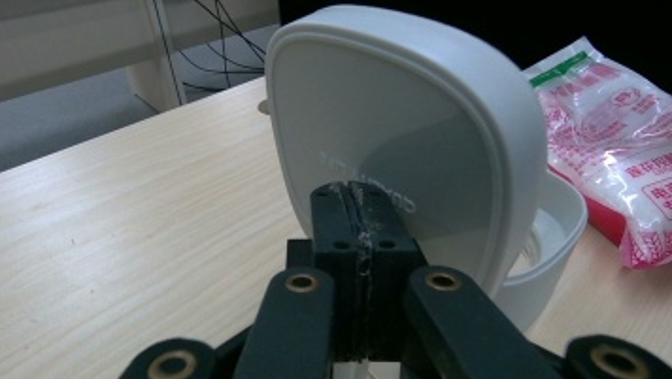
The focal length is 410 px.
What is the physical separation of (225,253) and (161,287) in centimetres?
4.6

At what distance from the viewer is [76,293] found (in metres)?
0.249

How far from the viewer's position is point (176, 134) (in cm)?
41.3

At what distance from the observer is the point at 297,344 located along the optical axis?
5.7cm

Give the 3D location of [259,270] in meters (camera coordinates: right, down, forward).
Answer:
(-0.050, 0.053, 0.266)

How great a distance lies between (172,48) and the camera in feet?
5.058

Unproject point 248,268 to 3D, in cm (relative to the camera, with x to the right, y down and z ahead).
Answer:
(-5.8, 5.2, 26.8)

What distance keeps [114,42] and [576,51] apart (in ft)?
4.891

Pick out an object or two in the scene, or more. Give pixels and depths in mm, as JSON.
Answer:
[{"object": "lid", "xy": [395, 140], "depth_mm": 84}]

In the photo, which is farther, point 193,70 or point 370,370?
point 193,70

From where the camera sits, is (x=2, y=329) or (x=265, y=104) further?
(x=265, y=104)

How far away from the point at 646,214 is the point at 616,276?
0.139ft

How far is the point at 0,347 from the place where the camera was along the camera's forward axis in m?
0.218

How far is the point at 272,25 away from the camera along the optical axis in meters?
1.761

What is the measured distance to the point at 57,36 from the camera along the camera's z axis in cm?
130.2

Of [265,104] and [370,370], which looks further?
[265,104]

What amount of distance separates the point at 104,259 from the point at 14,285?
0.182ft

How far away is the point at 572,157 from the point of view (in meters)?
0.300
